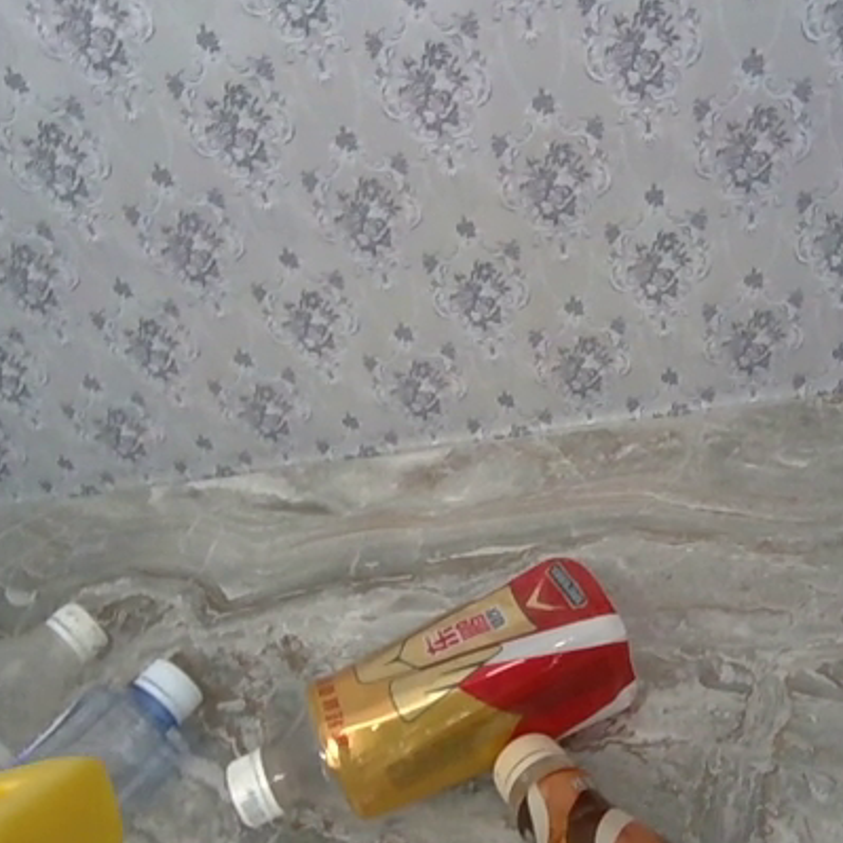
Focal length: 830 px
- If you counted objects on each side of the photo's vertical midline, which side's count, right or left, would include the bluish bottle @ (121, 742)?
- left
- Would light from a torch held at the gold-and-red bottle @ (459, 691) have to travel left or right across the picture to reach the bluish bottle @ (121, 742)?
- left
